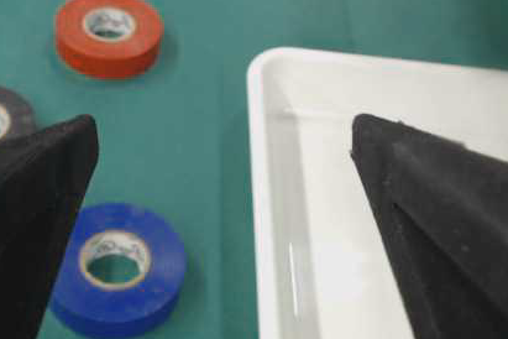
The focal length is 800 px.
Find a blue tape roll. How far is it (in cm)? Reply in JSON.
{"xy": [104, 311], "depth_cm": 38.7}
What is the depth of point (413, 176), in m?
0.122
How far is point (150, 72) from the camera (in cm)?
53.8
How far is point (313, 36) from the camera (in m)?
0.598
